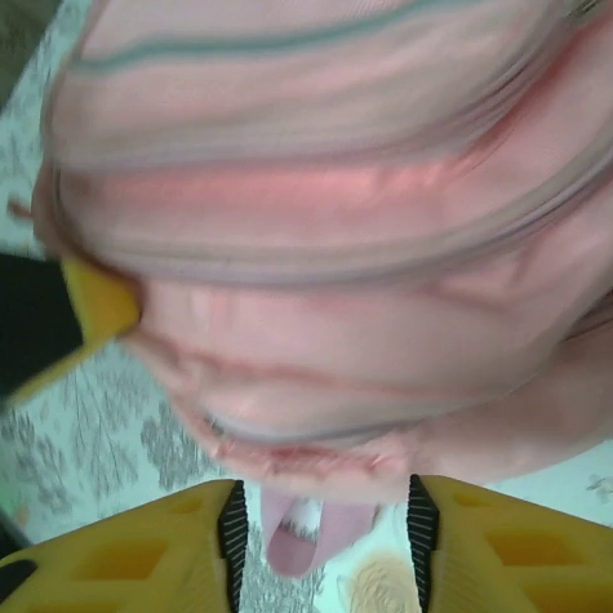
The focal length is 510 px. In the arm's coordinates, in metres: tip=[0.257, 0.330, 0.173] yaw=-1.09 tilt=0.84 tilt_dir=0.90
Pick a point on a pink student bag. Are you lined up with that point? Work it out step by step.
Pink student bag: at (418, 232)
Spot straight below the gripper: (386, 493)
Offset right in the picture ≈ 0.013 m
Offset up in the picture ≈ 0.066 m
Picture right, in the arm's axes = (cos(yaw), sin(yaw)) = (cos(-1.09), sin(-1.09)) = (0.462, -0.887)
Picture up, in the arm's axes = (-sin(yaw), cos(yaw)) = (0.887, 0.462)
Move = offset right × picture right + offset up × picture up = 0.013 × (0.462, -0.887) + 0.066 × (0.887, 0.462) = (0.065, 0.019) m
New position = tip + move = (0.257, 0.330) + (0.065, 0.019) = (0.322, 0.349) m
Length of the move = √(0.065² + 0.019²) = 0.068 m
Lined up (within 0.02 m)? 0.068 ≥ 0.02, so no
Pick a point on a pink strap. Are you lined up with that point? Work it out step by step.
Pink strap: at (293, 555)
Spot straight below the gripper: (386, 493)
Offset right in the picture ≈ -0.090 m
Offset up in the picture ≈ -0.036 m
Picture right, in the arm's axes = (cos(yaw), sin(yaw)) = (cos(-1.09), sin(-1.09)) = (0.462, -0.887)
Picture up, in the arm's axes = (-sin(yaw), cos(yaw)) = (0.887, 0.462)
Move = offset right × picture right + offset up × picture up = -0.090 × (0.462, -0.887) + (-0.036) × (0.887, 0.462) = (-0.074, 0.063) m
New position = tip + move = (0.257, 0.330) + (-0.074, 0.063) = (0.183, 0.393) m
Length of the move = √((-0.074)² + 0.063²) = 0.097 m
Lined up (within 0.02 m)? 0.097 ≥ 0.02, so no
